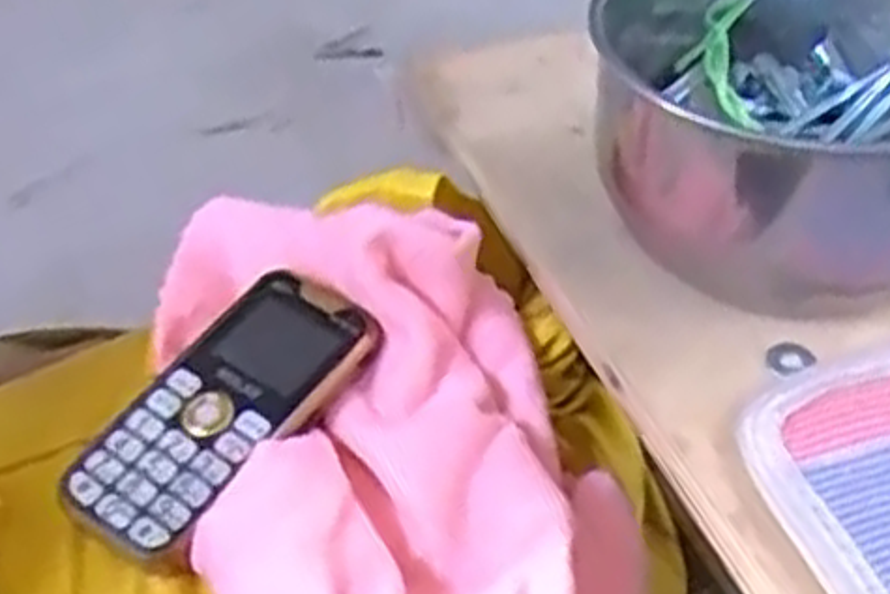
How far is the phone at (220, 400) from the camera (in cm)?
48.9
